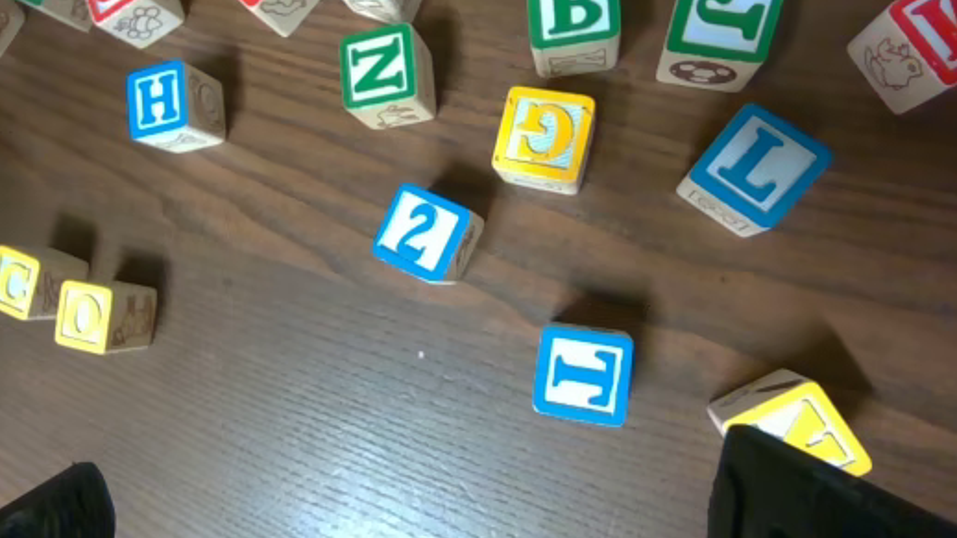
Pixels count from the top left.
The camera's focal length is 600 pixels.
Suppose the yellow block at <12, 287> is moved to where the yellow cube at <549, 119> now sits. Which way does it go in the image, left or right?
right
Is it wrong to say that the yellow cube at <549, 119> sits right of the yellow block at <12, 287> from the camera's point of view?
no
